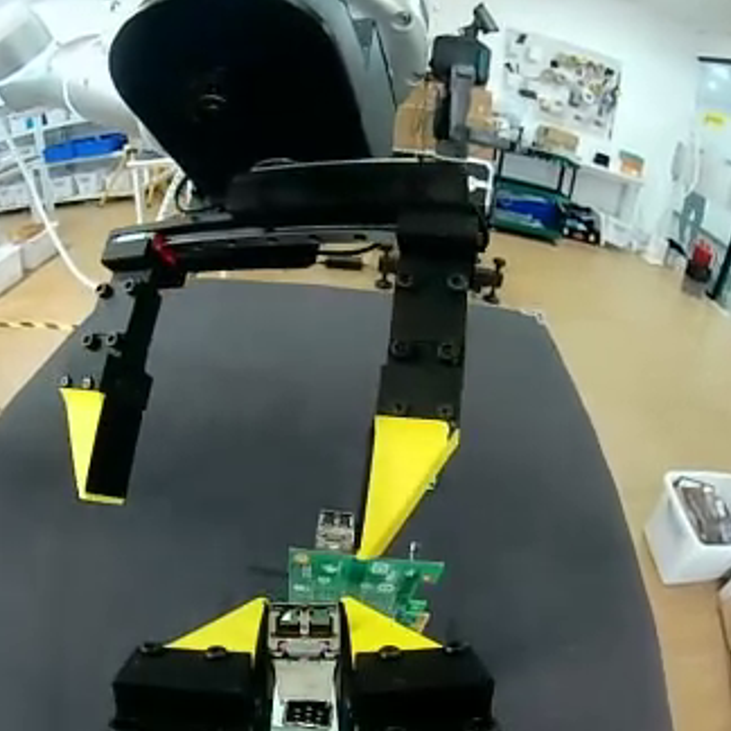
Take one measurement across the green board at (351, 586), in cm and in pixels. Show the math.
Real span ~ 6.0 cm
Edges: (289, 580), (421, 594)
Span in pixels = sqrt((421 - 289)**2 + (594 - 580)**2) = 133 px
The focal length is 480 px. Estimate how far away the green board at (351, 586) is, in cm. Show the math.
Distance from the camera = focal length * real span / span in pixels = 480 * 6.0 / 133 = 21.7 cm
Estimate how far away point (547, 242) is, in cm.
324.8
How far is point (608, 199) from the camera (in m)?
3.328
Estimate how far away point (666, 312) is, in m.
2.521
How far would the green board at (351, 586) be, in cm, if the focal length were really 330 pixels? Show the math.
Distance from the camera = focal length * real span / span in pixels = 330 * 6.0 / 133 = 14.9 cm
